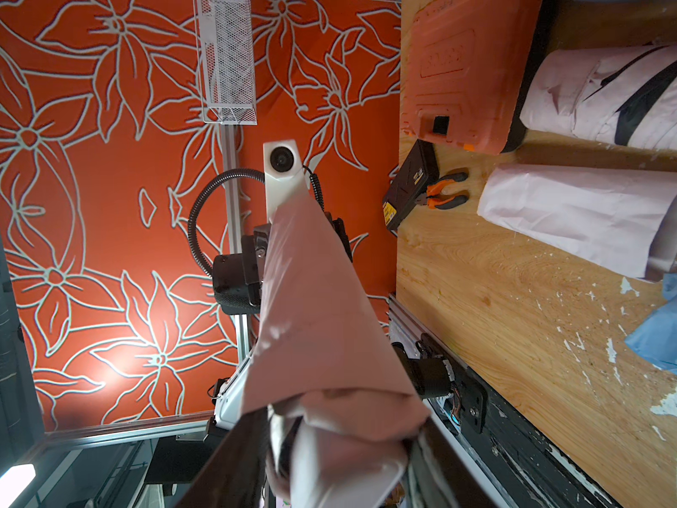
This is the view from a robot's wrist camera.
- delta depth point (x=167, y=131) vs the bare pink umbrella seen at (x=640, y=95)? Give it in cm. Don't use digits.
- forty-five centimetres
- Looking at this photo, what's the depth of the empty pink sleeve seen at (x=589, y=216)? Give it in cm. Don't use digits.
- twenty-five centimetres
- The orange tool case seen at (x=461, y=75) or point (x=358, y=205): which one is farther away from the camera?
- point (x=358, y=205)
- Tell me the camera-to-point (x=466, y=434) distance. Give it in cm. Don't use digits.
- forty-nine centimetres
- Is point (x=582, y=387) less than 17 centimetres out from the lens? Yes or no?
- no
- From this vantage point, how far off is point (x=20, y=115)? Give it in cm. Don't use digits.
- fifty-nine centimetres
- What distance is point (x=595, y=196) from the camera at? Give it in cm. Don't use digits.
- twenty-four centimetres
